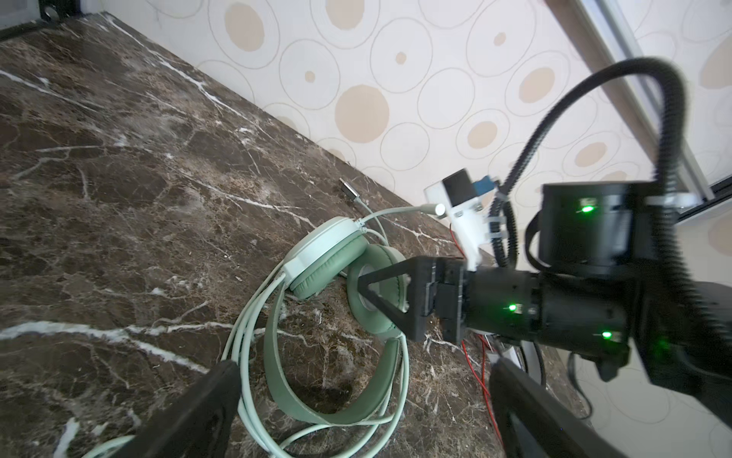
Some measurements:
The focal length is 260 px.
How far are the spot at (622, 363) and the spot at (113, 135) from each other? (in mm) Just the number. 509
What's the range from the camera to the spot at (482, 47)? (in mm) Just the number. 418
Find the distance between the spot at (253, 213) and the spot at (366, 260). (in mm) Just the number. 158
